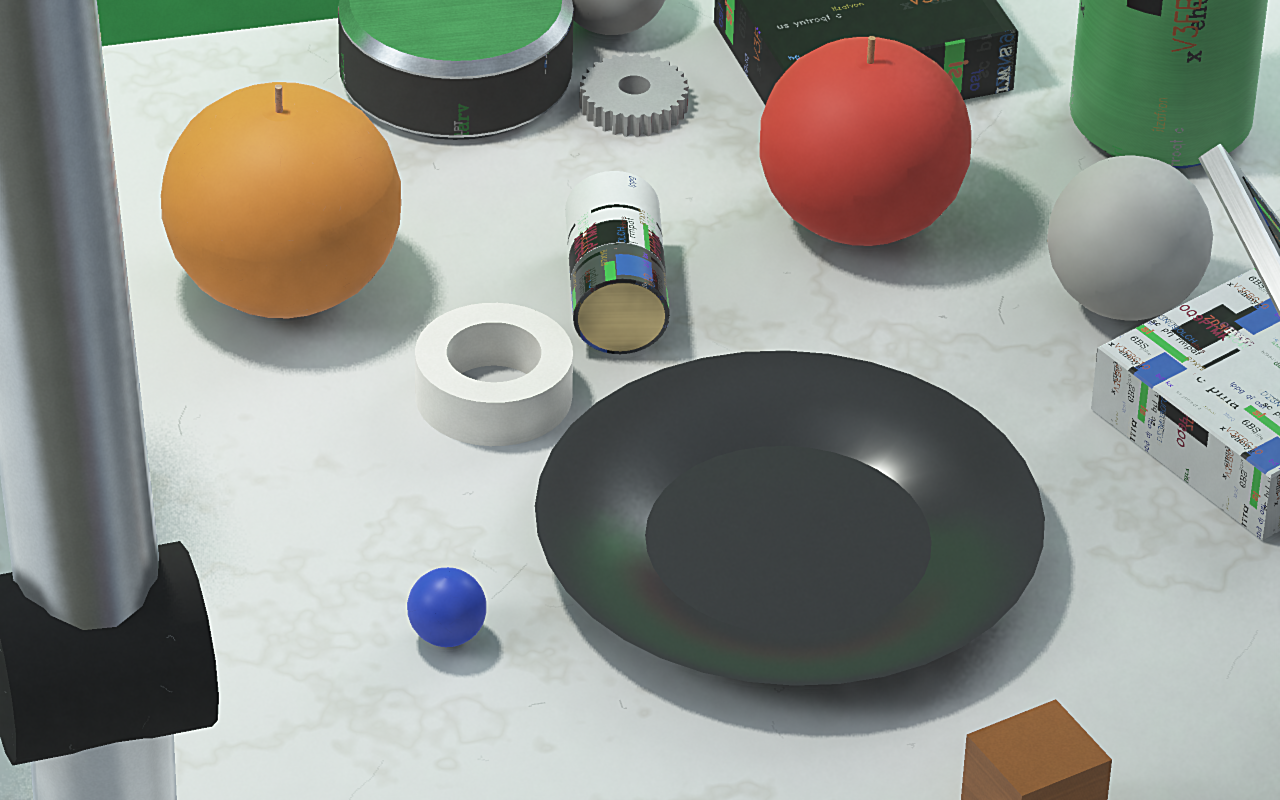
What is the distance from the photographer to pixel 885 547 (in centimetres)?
168.5

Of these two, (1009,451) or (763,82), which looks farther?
(763,82)

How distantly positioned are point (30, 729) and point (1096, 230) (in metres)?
0.48

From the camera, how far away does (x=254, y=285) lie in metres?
1.74

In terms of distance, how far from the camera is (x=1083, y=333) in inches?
70.05

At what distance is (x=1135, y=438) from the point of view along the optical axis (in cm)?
173.2

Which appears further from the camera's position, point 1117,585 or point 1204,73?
point 1204,73

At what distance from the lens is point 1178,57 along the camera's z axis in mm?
1814

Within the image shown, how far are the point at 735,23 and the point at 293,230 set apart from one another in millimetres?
237

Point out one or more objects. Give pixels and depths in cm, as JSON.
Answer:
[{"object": "box", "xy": [1205, 397], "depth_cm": 170.9}, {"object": "can", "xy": [455, 62], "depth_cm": 183.4}]

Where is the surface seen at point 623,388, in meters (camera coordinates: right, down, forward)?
(-0.006, -0.004, 1.726)

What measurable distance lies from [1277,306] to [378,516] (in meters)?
0.34

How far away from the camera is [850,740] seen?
1620 mm

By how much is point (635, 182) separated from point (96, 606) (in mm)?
413

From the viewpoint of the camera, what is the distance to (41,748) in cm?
143.6

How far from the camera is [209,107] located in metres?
1.75

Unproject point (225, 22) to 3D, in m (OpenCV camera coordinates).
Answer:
(-0.180, -0.164, 2.241)
